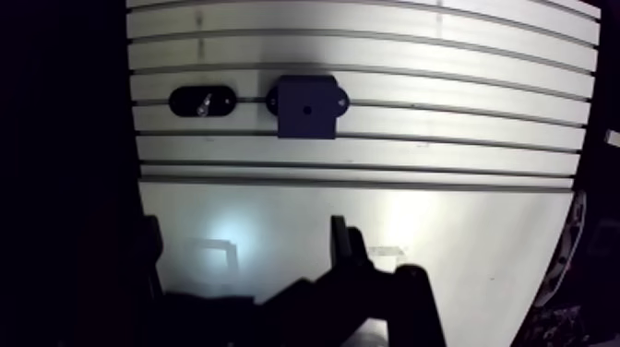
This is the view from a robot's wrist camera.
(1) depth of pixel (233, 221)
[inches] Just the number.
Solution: 22.5
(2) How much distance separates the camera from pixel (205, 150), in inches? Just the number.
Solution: 21.1
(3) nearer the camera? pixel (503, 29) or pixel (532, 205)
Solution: pixel (503, 29)
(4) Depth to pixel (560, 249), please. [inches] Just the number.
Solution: 22.9
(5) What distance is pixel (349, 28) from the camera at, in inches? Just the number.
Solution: 18.1
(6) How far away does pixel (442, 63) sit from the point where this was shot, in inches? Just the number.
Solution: 18.6
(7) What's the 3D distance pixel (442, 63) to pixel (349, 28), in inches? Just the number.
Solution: 5.8
